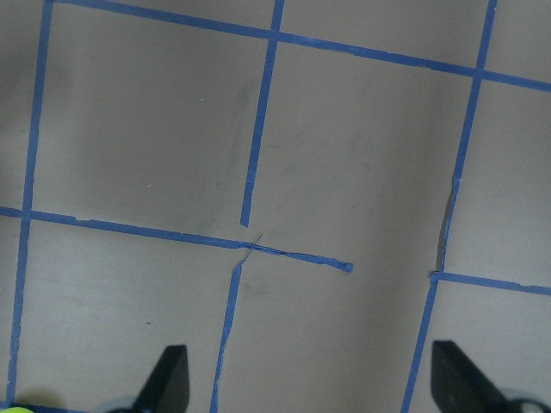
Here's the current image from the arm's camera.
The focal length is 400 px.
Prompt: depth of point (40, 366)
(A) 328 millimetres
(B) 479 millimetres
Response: (B)

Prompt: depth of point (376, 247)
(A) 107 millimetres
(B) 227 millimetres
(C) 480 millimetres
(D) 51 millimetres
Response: (C)

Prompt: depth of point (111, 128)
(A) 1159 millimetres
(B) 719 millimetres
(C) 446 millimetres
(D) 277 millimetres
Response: (C)

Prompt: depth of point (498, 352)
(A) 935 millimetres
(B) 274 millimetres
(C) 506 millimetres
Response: (C)

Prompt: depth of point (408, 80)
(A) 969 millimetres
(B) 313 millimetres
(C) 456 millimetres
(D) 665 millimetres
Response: (C)

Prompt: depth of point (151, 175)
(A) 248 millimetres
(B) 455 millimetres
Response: (B)

